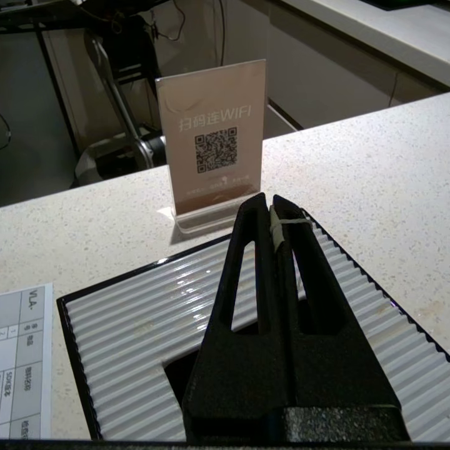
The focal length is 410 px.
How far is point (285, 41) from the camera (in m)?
1.258
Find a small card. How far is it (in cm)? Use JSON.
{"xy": [212, 104], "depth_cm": 36.2}
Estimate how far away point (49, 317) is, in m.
0.349
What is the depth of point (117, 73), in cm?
121.0
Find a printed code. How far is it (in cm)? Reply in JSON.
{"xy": [215, 144], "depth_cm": 39.2}
